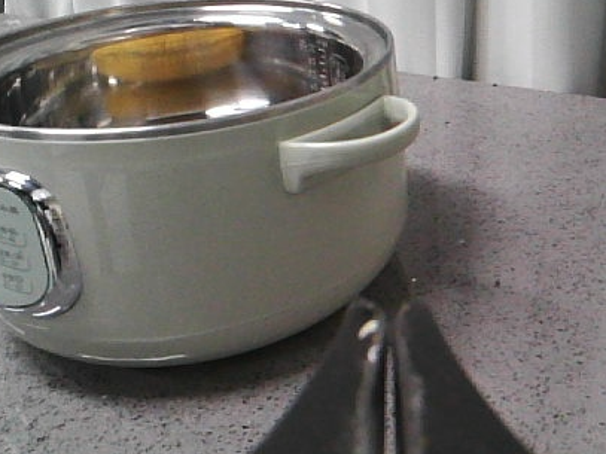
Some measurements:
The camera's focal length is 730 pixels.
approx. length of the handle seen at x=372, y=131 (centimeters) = 7
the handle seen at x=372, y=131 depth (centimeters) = 34
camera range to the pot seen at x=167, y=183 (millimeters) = 305
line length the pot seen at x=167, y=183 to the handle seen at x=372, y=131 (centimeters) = 10
